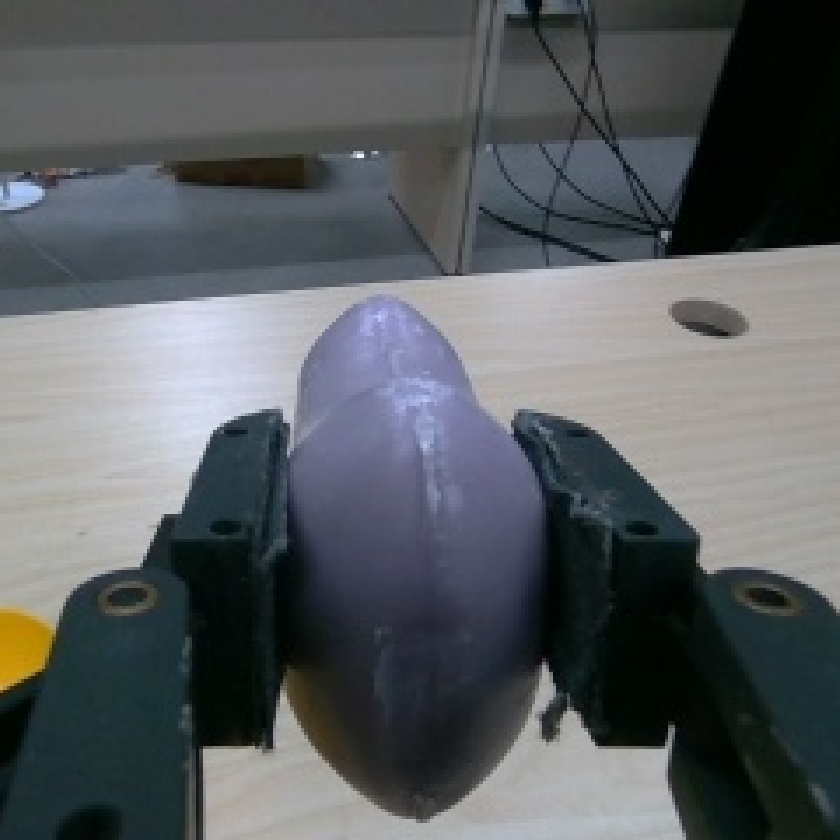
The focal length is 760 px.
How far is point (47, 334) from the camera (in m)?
0.448
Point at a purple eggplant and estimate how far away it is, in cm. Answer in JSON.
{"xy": [414, 586], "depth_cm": 7.5}
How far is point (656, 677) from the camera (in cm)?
7.6
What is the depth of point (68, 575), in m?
0.311
